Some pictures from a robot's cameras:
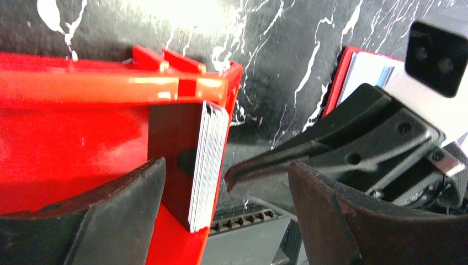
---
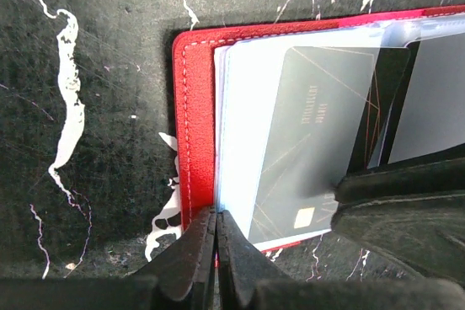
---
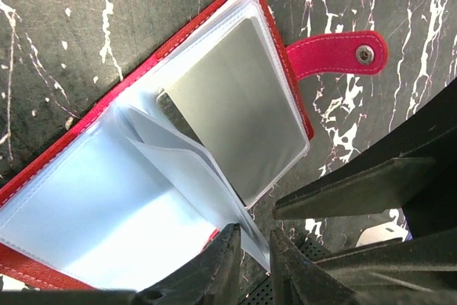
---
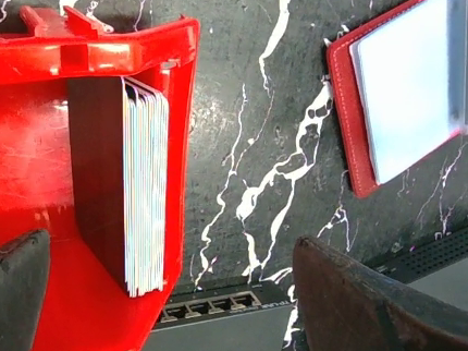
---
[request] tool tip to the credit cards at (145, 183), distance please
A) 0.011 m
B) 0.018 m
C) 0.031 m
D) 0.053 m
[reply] C)
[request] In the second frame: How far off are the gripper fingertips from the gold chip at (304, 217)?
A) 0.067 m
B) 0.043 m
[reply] B)
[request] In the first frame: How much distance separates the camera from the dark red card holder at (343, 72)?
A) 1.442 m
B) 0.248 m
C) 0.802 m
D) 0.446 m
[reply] B)
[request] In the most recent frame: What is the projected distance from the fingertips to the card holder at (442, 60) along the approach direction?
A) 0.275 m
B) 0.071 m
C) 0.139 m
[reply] C)
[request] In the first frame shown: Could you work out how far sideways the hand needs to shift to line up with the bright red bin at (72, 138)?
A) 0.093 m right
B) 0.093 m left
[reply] B)
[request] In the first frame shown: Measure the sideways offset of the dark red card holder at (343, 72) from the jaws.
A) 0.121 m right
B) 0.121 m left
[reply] A)
